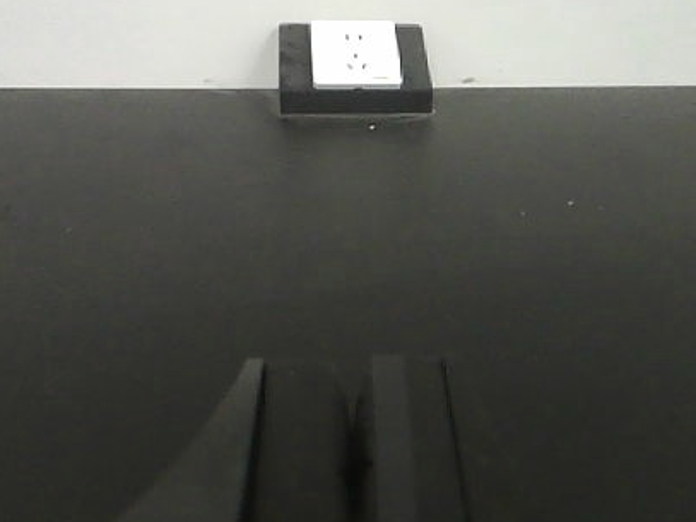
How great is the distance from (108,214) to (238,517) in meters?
0.53

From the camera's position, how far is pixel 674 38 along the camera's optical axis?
2.889ft

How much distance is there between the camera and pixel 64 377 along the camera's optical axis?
0.42 m

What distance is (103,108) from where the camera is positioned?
784 mm

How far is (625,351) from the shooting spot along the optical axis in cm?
45.1

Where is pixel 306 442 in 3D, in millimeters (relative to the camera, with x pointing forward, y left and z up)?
(101, 5, -21)

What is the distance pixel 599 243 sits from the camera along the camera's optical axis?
56.2cm

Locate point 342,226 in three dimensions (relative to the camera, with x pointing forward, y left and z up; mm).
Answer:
(578, 4, 24)

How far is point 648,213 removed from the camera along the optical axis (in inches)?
24.04

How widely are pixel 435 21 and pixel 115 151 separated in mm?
356

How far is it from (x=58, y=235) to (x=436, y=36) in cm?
46.3

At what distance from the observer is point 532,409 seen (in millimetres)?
406

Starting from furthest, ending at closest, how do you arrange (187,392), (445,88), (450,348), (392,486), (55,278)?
1. (445,88)
2. (55,278)
3. (450,348)
4. (187,392)
5. (392,486)

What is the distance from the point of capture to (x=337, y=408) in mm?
108

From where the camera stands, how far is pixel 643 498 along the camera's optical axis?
35.7 cm

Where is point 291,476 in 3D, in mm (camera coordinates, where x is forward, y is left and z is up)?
(95, 6, -24)

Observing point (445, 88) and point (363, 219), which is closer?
point (363, 219)

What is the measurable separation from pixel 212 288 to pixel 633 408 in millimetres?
239

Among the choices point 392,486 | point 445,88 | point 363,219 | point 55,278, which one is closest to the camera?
point 392,486

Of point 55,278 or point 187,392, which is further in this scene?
point 55,278

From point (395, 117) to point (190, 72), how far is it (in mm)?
221

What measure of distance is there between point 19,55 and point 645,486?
70.5 cm

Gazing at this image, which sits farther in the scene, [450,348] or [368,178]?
[368,178]
